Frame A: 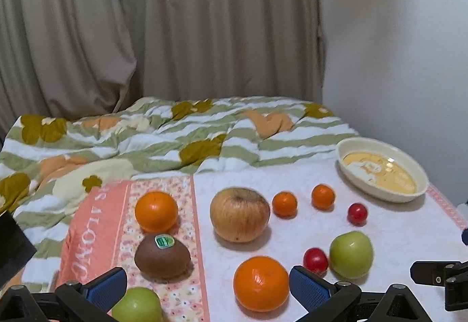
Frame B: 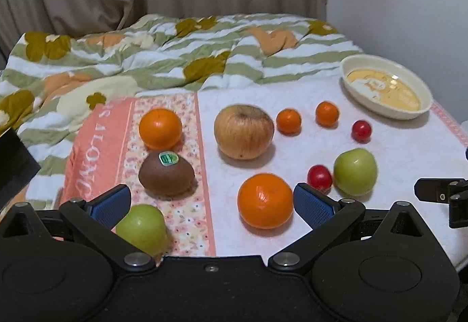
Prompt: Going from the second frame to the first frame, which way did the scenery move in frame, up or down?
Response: down

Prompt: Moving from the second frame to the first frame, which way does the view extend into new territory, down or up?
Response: up

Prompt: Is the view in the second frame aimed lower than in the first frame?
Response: yes

